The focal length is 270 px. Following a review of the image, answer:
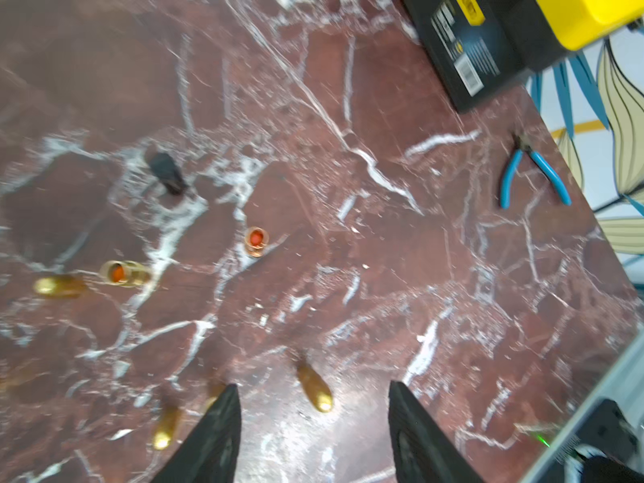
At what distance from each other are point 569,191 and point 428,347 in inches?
12.97

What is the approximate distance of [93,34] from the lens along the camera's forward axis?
0.26m

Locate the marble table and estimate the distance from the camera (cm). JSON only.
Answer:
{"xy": [452, 292], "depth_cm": 33.6}

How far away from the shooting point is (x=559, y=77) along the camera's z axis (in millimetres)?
437

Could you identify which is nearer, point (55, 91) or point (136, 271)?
point (136, 271)

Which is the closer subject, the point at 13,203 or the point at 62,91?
the point at 13,203

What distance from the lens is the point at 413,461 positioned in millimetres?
77

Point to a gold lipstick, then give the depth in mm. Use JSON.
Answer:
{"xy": [119, 271], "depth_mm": 194}

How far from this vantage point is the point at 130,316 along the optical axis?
0.24 metres

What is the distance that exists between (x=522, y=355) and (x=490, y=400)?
72 millimetres

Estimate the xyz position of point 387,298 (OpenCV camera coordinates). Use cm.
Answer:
(7.4, 6.1, 31.1)

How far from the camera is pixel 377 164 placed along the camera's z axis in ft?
1.09

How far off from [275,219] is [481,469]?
0.35 m

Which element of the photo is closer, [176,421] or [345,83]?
[176,421]

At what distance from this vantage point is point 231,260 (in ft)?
0.88

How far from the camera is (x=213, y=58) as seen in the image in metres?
0.29

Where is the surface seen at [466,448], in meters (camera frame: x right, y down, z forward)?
(0.164, 0.219, 0.312)

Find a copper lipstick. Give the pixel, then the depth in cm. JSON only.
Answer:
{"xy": [256, 241], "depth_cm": 21.9}

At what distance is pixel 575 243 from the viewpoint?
407 millimetres

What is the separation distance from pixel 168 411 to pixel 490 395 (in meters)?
0.35

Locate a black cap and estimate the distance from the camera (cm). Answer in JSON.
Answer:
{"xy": [167, 172], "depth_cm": 22.2}
